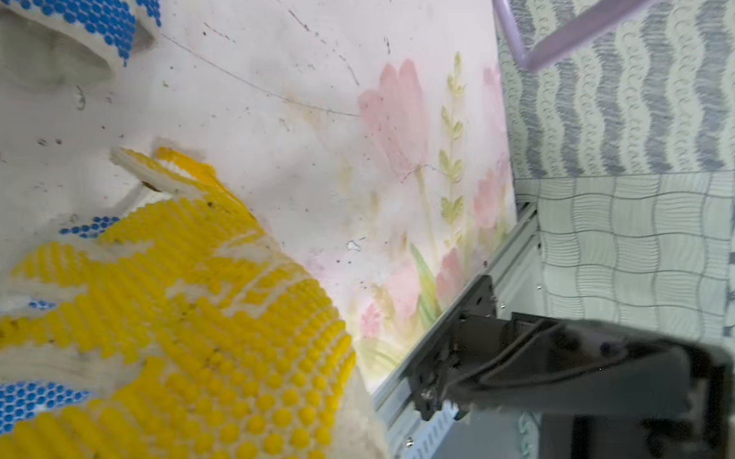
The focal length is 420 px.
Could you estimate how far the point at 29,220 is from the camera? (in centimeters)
The point at 29,220 sits about 20.0 centimeters away.
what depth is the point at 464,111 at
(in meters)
I'd say 0.509 meters.
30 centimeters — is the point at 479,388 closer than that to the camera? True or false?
True
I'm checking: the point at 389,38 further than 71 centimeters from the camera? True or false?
False
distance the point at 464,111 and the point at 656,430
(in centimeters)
It comes to 41.3 centimeters.
